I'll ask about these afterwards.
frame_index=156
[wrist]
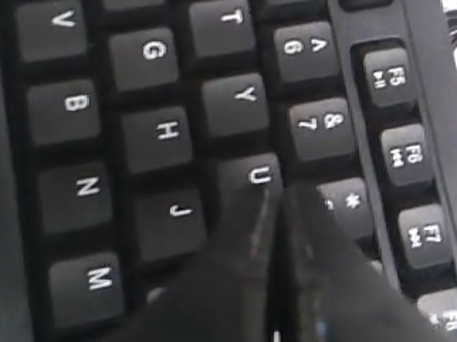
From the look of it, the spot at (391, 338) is 3 inches from the camera.
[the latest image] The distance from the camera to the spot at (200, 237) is 6 inches.
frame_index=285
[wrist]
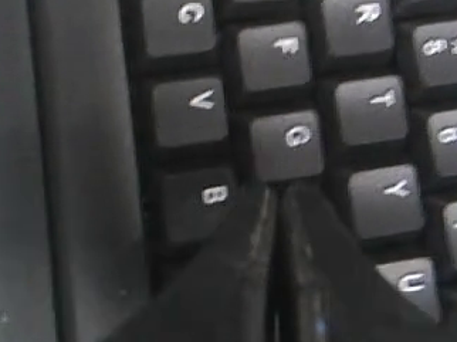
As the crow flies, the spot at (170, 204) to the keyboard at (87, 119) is 1 inch.
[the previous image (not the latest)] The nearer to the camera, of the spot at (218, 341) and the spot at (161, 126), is the spot at (218, 341).
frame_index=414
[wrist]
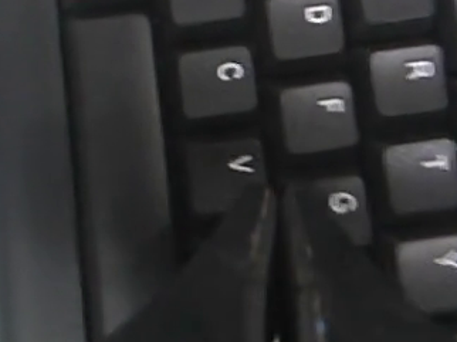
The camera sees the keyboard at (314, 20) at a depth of 5 inches.
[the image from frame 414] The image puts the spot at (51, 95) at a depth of 6 inches.
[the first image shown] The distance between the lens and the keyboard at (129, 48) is 6 inches.
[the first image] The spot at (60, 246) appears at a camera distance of 6 inches.
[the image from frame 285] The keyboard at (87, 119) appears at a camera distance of 6 inches.
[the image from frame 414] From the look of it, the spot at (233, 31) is 5 inches from the camera.
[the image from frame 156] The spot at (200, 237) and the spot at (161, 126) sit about 1 inch from each other.
